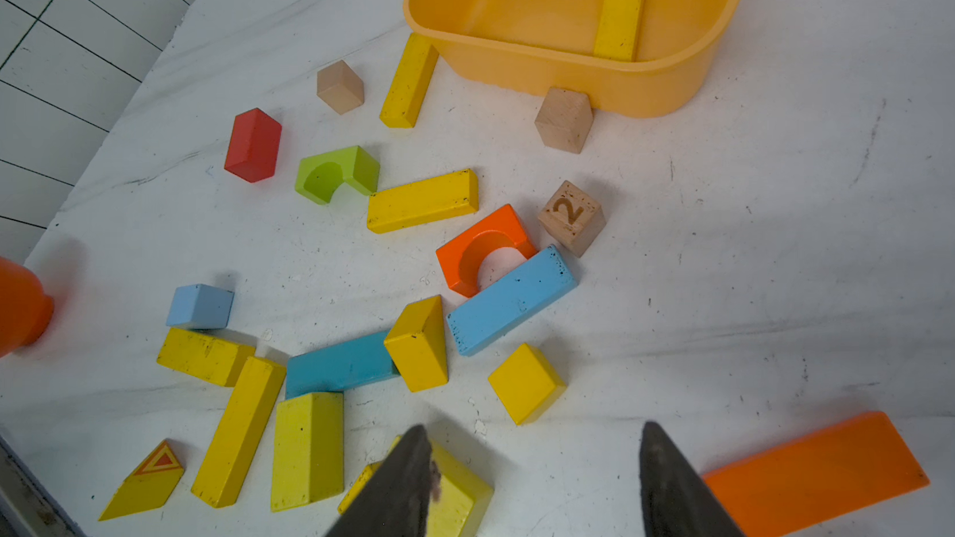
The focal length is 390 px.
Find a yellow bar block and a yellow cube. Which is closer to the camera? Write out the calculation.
Yellow bar block: at (242, 426), depth ~ 27.9 cm
Yellow cube: at (525, 380), depth ~ 21.6 cm
Depths: 21.6 < 27.9
Closer: yellow cube
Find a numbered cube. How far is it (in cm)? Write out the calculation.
Position in the image: (571, 218)
Edge pixels: (550, 200), (596, 236)
Span in the image = sqrt((596 - 550)**2 + (236 - 200)**2) = 58 px
Physical span ~ 3.7 cm
Depth = focal length * physical span / span in the image = 390 * 3.7 / 58 = 24.9 cm
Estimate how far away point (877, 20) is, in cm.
25.5
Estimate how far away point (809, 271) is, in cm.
21.8
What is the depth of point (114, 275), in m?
0.41
